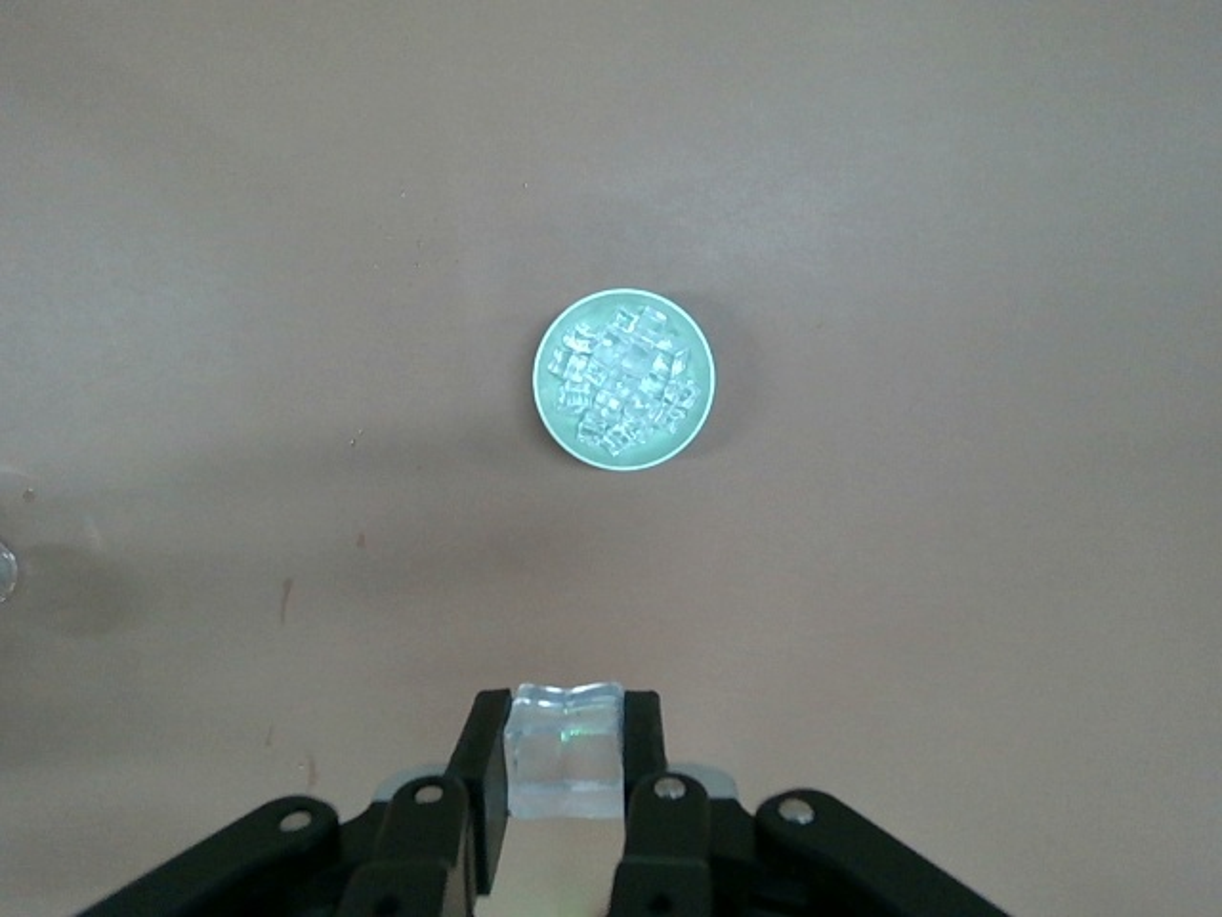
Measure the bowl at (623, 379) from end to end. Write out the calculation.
True size: about 13.7 cm
Edge pixels: (531, 380), (715, 380)
Apparent size = 715 - 531 = 184 px
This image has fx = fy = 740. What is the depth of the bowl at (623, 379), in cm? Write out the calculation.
Distance from the camera = focal length * true size / apparent size = 740 * 13.7 / 184 = 55.1 cm
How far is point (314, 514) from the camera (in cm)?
62.3
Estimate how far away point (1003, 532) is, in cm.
62.1
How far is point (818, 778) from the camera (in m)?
0.671
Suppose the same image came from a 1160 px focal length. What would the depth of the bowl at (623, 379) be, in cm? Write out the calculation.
Distance from the camera = focal length * true size / apparent size = 1160 * 13.7 / 184 = 86.4 cm
